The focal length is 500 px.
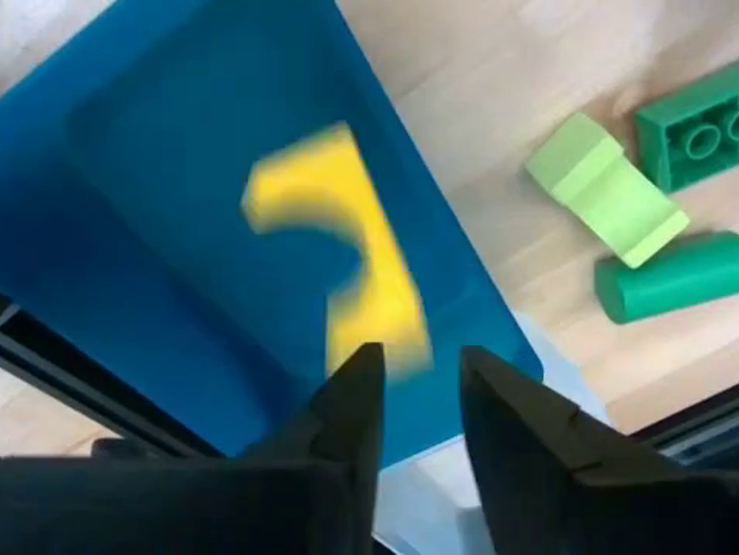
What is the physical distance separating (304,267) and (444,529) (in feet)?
0.668

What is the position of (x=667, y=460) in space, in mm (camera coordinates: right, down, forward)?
(36, 22, 61)

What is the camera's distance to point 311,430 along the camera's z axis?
2.63 inches

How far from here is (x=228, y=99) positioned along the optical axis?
185 millimetres

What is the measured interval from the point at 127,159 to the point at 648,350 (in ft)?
0.950

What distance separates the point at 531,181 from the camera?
219 millimetres

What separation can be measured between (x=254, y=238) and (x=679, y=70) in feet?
0.611

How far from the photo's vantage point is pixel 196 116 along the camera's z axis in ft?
0.611

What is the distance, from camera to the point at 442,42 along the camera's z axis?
0.183 metres

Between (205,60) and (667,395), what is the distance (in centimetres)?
32.4

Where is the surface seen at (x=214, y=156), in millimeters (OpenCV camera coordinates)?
(-61, -48, 196)

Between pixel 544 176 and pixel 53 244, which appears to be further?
pixel 544 176

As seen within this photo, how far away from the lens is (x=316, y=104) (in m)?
0.188

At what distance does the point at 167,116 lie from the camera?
0.606 feet

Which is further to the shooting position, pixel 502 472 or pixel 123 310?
pixel 123 310

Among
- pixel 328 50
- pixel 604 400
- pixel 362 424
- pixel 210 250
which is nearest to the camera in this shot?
pixel 362 424

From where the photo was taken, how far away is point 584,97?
7.88 inches

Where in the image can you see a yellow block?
(385, 278)
